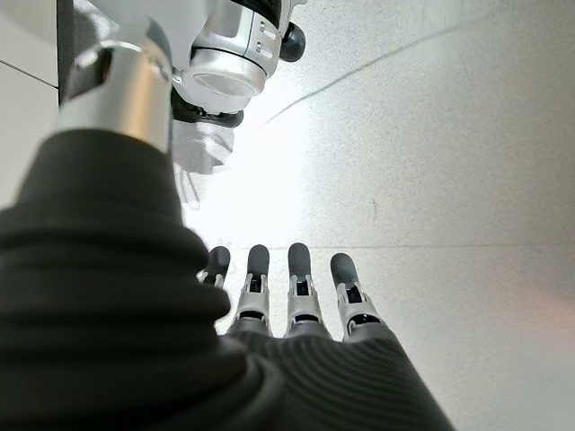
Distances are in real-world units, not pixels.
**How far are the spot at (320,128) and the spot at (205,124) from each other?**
About 24.1 centimeters, straight-line.

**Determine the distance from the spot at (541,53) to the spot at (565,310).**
Roughly 69.3 centimeters in a straight line.

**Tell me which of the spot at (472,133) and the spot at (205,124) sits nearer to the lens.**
The spot at (205,124), I think.

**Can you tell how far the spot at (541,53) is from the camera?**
I'd estimate 68.5 centimeters.

